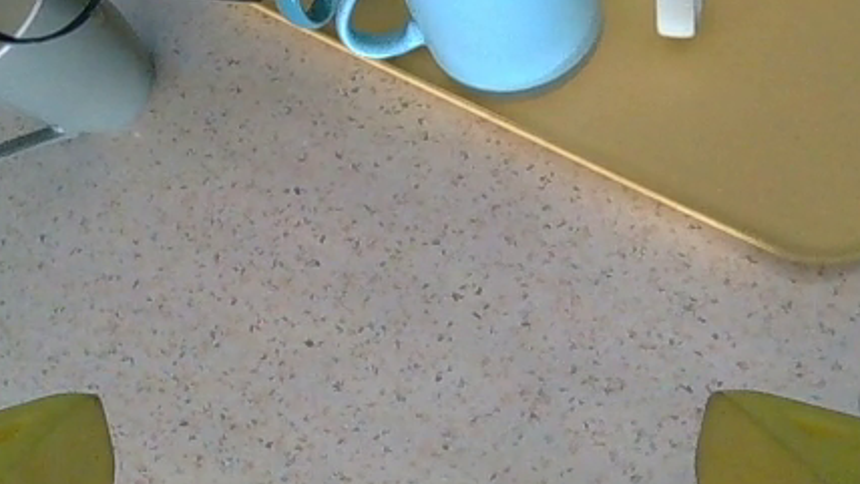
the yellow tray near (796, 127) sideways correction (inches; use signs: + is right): 6.3
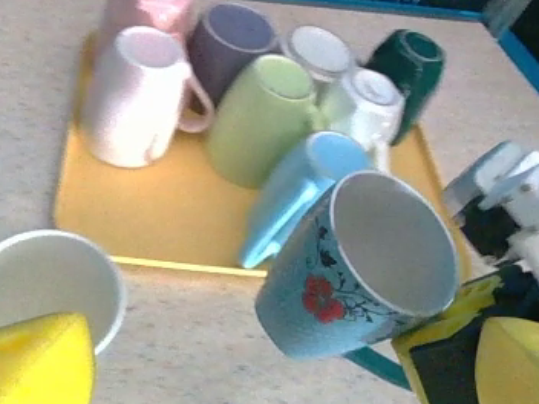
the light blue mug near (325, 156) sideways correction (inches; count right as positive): 1.2
